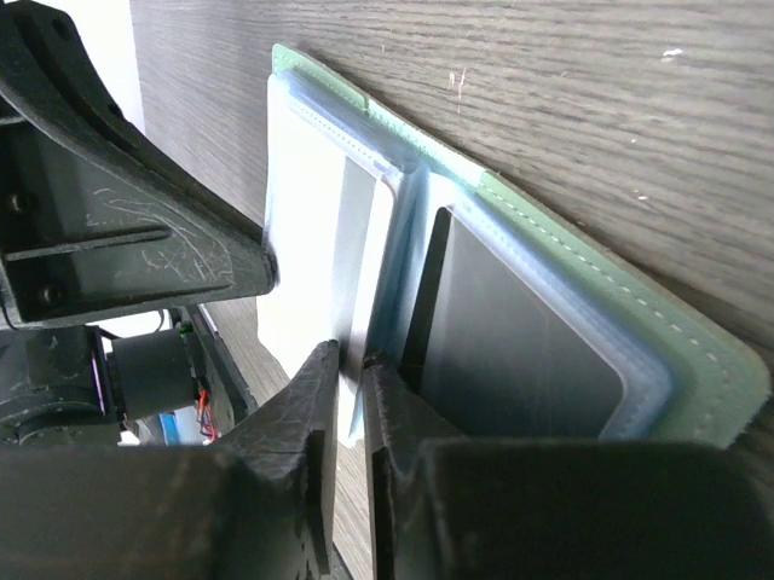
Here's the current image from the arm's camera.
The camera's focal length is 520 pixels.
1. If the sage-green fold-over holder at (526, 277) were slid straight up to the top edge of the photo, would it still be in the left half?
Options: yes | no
no
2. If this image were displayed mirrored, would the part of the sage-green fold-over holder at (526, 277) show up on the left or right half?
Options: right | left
left
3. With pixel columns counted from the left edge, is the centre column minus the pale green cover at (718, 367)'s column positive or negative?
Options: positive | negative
negative
